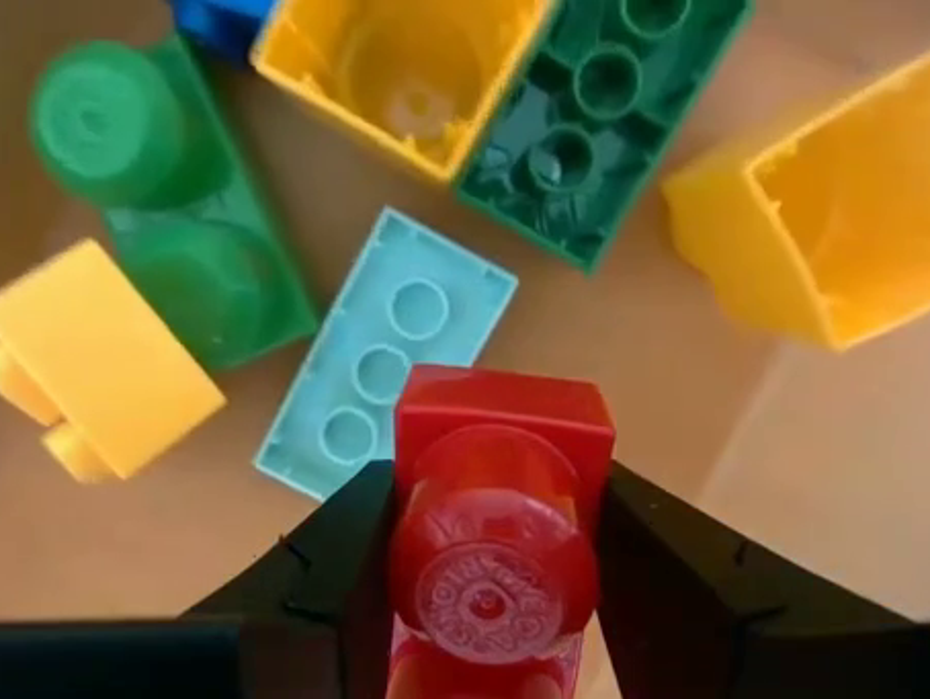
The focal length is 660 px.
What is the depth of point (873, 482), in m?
0.160
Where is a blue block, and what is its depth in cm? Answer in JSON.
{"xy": [423, 300], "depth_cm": 13.9}
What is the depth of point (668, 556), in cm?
7.2
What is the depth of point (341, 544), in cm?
7.3
